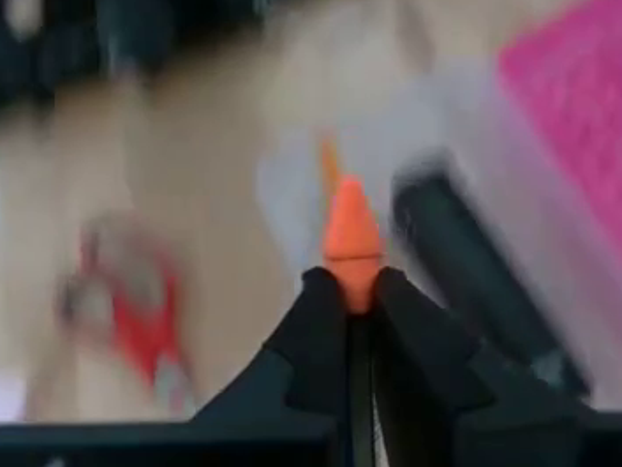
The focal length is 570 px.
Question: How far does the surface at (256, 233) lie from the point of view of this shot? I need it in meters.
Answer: 0.324 m

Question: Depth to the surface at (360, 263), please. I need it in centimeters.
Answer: 10.6 cm

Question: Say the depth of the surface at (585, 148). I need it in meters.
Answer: 0.280 m

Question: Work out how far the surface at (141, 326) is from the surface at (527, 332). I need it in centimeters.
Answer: 20.2 cm

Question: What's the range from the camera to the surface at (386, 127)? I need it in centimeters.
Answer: 31.7 cm

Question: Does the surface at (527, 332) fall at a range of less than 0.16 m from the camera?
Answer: Nope

